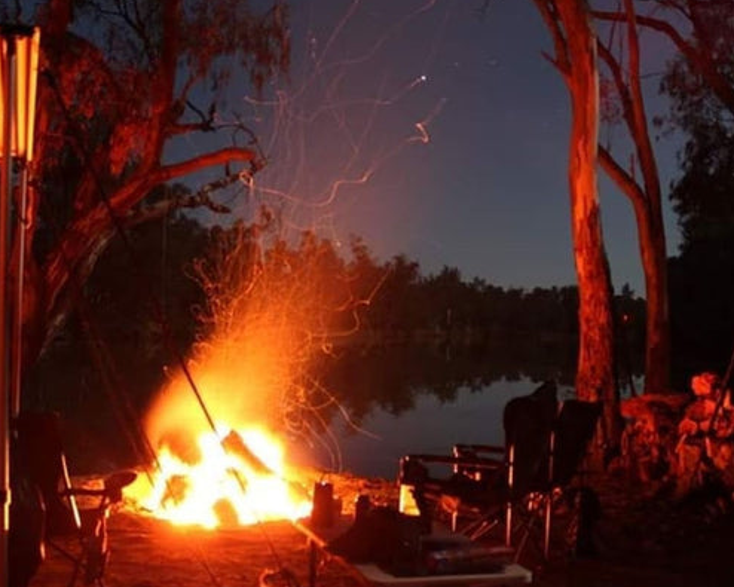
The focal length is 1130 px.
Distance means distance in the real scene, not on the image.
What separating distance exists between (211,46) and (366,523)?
672 cm

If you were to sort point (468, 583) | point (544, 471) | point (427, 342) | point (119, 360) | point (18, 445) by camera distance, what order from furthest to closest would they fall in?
point (427, 342) > point (119, 360) > point (544, 471) > point (18, 445) > point (468, 583)

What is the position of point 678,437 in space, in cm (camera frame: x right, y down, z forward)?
(224, 104, 816)

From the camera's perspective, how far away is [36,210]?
24.2 feet

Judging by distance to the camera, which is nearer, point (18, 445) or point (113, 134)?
point (18, 445)

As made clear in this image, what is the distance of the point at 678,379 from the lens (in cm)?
2681

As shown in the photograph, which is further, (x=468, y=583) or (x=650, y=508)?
(x=650, y=508)

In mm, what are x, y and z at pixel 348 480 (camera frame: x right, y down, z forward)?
(-146, 1471, 8850)

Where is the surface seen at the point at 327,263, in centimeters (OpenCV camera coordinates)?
(-39, -29, 1104)

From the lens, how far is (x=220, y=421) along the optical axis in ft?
27.8

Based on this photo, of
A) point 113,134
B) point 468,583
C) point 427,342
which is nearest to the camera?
point 468,583

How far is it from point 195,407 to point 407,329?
2653 cm

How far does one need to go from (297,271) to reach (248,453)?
2.75 m

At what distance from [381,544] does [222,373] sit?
20.6ft

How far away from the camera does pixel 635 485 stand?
8426mm

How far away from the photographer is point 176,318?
26751mm

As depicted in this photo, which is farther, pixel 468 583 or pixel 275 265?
pixel 275 265

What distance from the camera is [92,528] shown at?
4.83 metres

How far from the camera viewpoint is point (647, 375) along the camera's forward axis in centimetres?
1015

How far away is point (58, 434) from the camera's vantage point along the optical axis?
15.5 feet

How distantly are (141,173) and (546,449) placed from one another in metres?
4.66

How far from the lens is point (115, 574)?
17.4 feet

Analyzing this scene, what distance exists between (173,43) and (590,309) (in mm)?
4024
